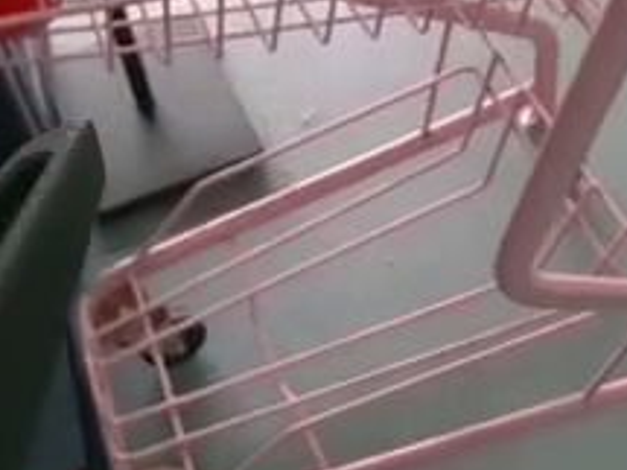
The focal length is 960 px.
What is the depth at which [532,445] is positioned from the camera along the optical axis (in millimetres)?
954

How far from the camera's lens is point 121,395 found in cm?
96.0

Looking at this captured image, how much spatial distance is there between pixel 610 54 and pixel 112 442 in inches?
22.00

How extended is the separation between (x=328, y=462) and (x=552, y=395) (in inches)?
9.35

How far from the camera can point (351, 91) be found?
128.9 cm

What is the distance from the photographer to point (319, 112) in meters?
1.273

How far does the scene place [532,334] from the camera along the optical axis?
99.6 centimetres

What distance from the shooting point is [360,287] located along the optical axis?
3.464ft

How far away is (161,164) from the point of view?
1201mm

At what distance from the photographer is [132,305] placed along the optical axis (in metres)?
0.955

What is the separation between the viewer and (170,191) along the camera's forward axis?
1.187 metres

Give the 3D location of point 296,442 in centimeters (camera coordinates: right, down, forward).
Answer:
(-1.5, 20.1, 95.1)

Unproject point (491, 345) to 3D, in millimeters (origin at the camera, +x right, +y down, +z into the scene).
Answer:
(188, 117, 1007)

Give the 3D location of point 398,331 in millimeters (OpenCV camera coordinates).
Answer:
(91, 102, 1023)
